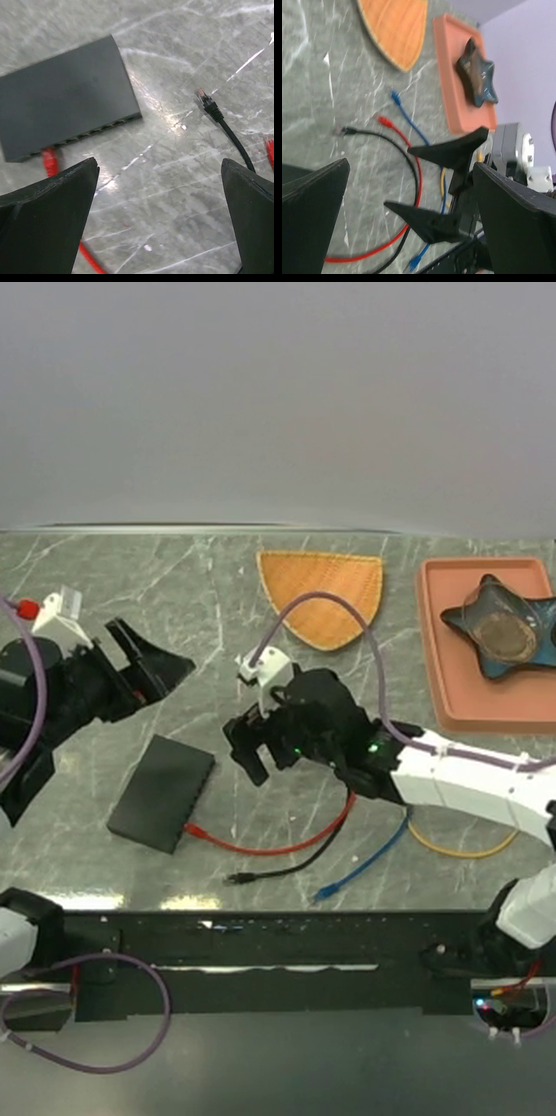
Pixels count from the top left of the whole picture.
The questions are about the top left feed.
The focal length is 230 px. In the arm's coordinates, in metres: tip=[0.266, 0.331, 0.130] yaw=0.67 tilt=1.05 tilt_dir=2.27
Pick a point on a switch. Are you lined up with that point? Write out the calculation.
Switch: at (59, 97)
Spot straight below the gripper: (168, 168)
Offset right in the image ≈ -0.122 m
Offset up in the image ≈ 0.078 m
Image right, in the arm's axes = (cos(yaw), sin(yaw)) = (cos(0.67), sin(0.67)) = (0.784, 0.621)
Image up, in the arm's axes = (-sin(yaw), cos(yaw)) = (-0.621, 0.784)
Move = offset right × image right + offset up × image up = -0.122 × (0.784, 0.621) + 0.078 × (-0.621, 0.784) = (-0.144, -0.015) m
Goal = tip + move = (0.266, 0.331) + (-0.144, -0.015) = (0.122, 0.316) m
Distance to move = √((-0.144)² + (-0.015)²) = 0.145 m
Lined up (within 0.02 m)? 0.145 ≥ 0.02, so no
